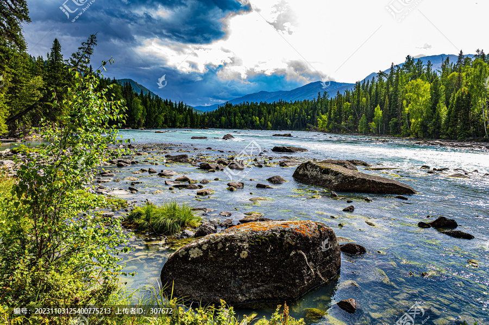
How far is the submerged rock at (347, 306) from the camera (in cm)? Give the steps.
Endpoints: (336, 304), (356, 304)
True size ≈ 35.5 cm
Apparent size = 356 - 336 = 20 px
Focal length ≈ 230 px
Distance = focal length × true size / apparent size = 230 × 35.5 / 20 = 408.2 cm
